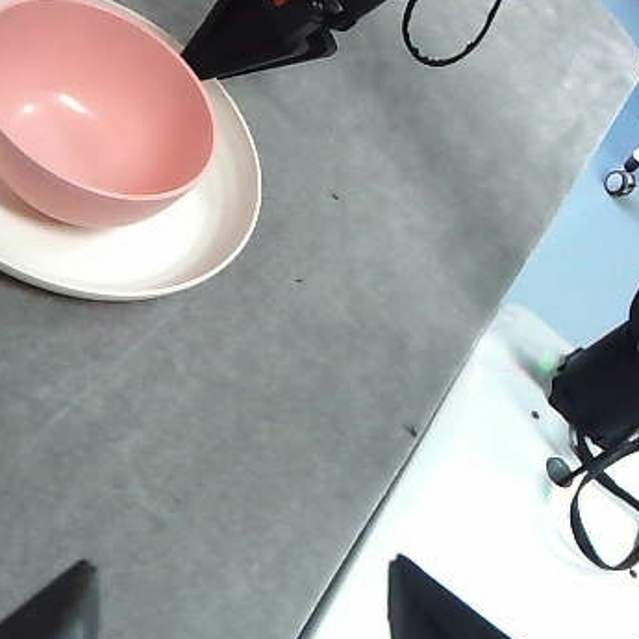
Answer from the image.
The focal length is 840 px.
Measured sideways from the fingers, the position of the bowl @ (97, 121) is 8.1 centimeters left.
The gripper's vertical error to the bowl, expressed in its own frame, is 4.3 centimeters up.
Taken left-right from the claw, the white plate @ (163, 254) is located 4.4 centimeters left.
Depth-wise, along the approach, the white plate lies in front of the fingers by 33.2 centimeters.
The photo places the bowl at a depth of 45.6 centimeters.
